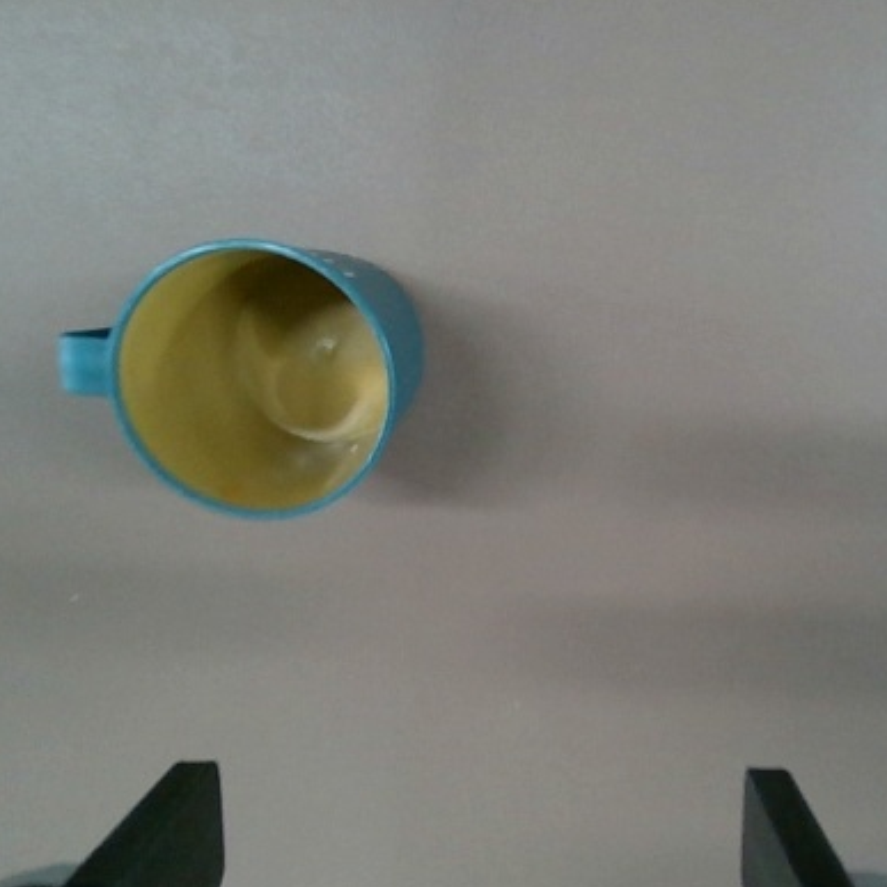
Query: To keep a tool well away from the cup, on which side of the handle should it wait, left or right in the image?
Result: Left
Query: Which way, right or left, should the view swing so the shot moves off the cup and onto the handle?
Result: Left
